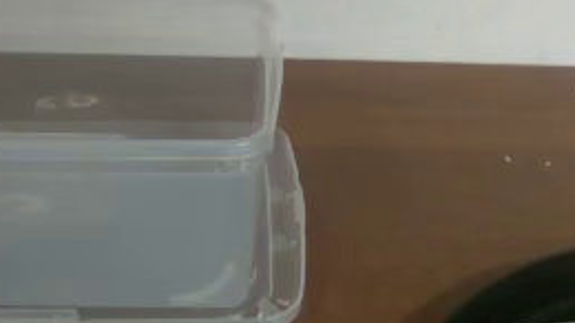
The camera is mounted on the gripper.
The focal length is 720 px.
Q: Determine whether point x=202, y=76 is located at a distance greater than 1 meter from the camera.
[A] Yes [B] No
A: [B]
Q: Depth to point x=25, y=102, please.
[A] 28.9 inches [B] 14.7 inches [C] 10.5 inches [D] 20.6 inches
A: [D]
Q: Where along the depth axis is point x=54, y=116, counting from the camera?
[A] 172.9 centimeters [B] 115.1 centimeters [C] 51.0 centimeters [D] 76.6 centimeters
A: [C]
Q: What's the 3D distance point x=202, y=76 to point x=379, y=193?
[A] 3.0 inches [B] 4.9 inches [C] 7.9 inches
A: [C]
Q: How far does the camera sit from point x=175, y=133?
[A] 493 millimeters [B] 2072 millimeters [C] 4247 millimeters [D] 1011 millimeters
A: [A]
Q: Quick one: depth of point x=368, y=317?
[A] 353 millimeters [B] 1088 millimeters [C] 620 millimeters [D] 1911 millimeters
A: [A]
